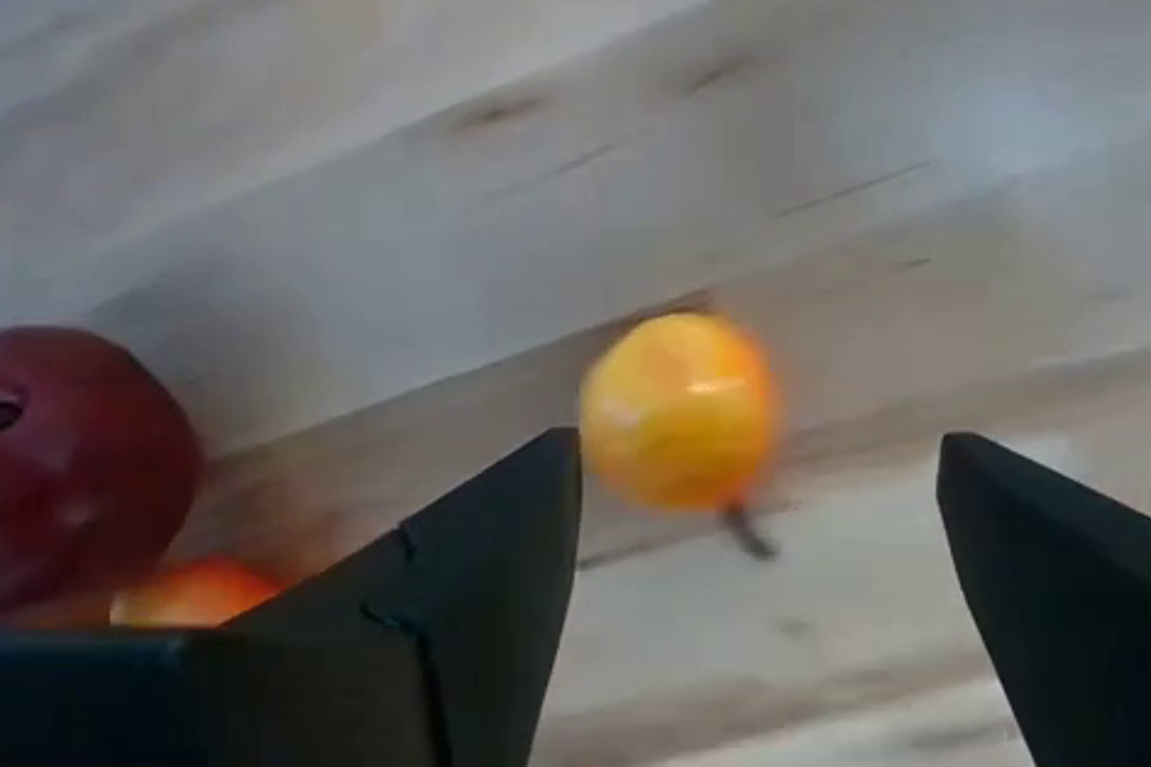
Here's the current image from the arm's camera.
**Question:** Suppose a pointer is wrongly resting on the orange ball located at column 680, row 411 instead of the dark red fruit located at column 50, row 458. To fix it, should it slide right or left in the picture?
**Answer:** left

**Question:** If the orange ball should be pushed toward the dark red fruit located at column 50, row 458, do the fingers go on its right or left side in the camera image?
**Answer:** right

